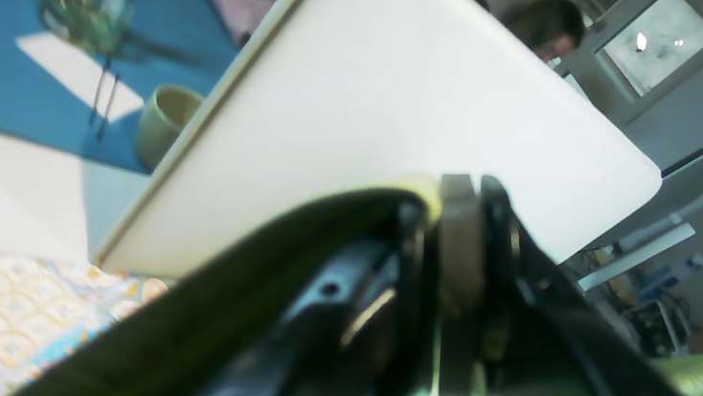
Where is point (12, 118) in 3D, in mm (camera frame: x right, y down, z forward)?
(-371, -86, 675)

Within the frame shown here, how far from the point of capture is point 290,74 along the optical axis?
444 millimetres

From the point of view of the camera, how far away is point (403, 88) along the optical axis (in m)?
0.470

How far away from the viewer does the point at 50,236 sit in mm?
599

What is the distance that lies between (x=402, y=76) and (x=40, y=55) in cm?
53.8

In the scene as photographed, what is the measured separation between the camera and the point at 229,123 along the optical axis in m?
0.471

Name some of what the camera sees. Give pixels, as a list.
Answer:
- t-shirt [119,371]

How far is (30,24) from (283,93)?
1.692ft

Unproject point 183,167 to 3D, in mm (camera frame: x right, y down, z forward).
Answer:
(-144, -25, 502)

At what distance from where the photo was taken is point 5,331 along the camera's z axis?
20.28 inches

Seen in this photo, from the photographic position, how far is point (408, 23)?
1.396 ft

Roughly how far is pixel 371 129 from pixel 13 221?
371 millimetres

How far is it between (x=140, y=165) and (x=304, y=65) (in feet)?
1.224

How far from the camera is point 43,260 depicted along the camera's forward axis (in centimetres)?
57.7

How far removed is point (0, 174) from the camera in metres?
0.616
